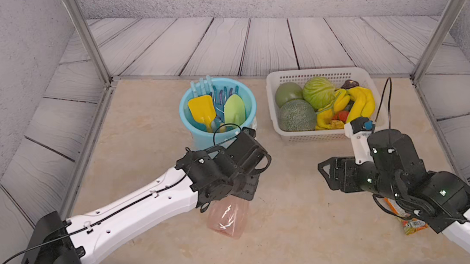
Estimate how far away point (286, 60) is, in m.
1.216
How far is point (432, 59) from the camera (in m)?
1.179
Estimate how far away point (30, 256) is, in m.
0.436
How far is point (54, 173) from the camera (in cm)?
93.3
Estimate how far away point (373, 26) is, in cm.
110.8
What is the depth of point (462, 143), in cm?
103.1
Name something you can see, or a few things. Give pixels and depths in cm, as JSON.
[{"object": "smooth green melon", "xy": [286, 91], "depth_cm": 109.0}, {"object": "netted green melon", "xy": [295, 114], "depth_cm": 97.3}, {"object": "green cabbage", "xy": [319, 92], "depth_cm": 100.7}, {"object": "yellow bell pepper", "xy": [325, 120], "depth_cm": 104.0}]
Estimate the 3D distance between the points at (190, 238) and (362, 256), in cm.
44.1
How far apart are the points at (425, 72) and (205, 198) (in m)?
1.043
